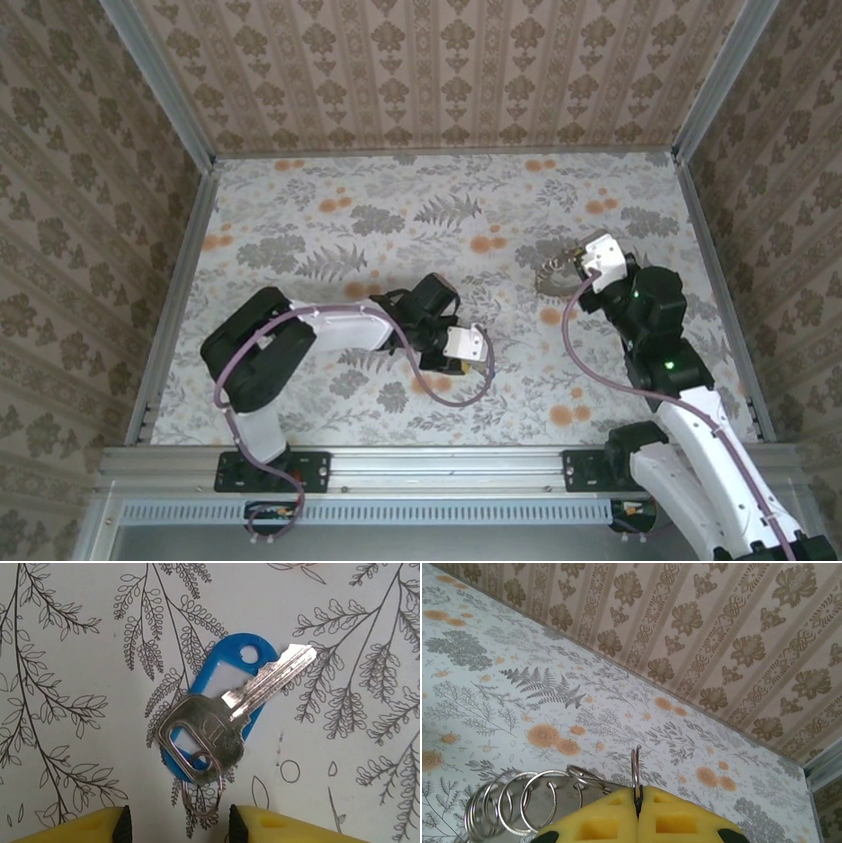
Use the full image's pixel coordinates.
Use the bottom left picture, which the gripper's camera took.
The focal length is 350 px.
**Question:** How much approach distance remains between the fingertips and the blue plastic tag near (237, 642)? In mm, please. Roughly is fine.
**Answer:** 36 millimetres.

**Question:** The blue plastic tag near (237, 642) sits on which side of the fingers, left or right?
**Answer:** Right.

